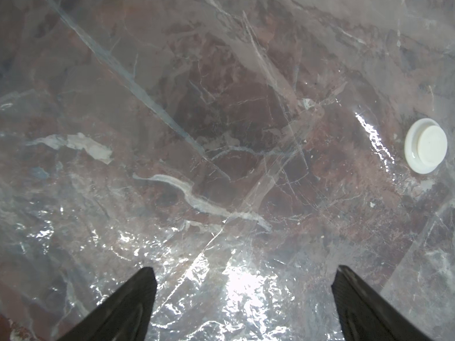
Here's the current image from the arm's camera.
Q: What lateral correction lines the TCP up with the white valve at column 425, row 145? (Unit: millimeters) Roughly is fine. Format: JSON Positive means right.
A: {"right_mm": 185}
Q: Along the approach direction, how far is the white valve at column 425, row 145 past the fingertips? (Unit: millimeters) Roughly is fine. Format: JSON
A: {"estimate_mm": 123}
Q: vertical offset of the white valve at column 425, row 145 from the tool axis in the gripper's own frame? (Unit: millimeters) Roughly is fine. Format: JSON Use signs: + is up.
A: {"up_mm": 15}
